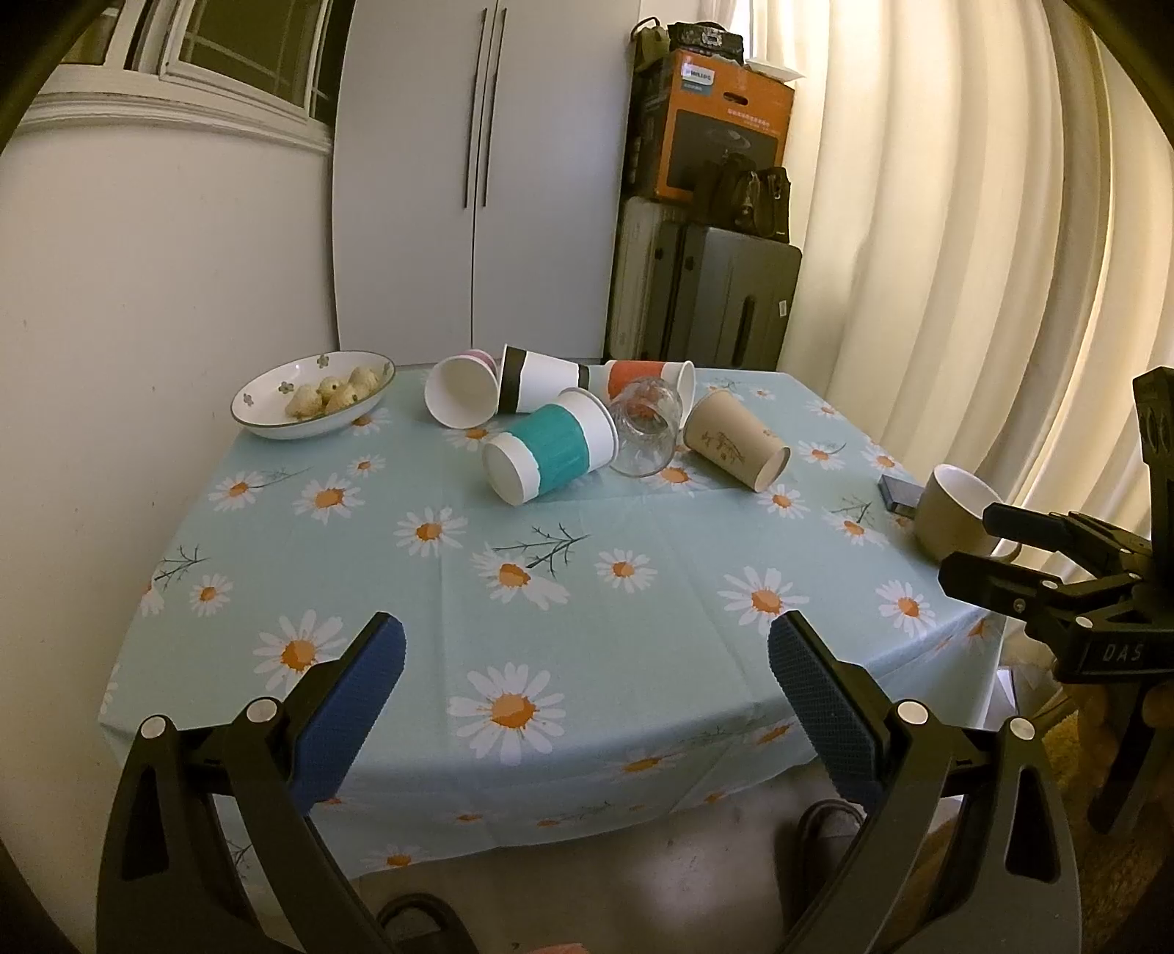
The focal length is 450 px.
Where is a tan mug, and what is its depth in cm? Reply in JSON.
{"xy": [947, 521], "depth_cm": 30.8}
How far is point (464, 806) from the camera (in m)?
0.211
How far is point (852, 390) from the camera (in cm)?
105.9
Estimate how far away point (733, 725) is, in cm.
22.8
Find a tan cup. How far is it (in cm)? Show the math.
Position in the image: (723, 432)
Opposite edges: (716, 464), (757, 418)
Apparent span = √((757 - 716)² + (464 - 418)²) = 62 px
Actual span ≈ 5.6 cm
Depth = focal length · actual span / apparent span = 450 · 5.6 / 62 = 40.6 cm
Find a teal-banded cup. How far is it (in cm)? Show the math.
Position in the image: (569, 439)
Opposite edges: (486, 473), (611, 416)
Apparent span = √((611 - 486)² + (473 - 416)²) = 137 px
Actual span ≈ 10.8 cm
Depth = focal length · actual span / apparent span = 450 · 10.8 / 137 = 35.5 cm
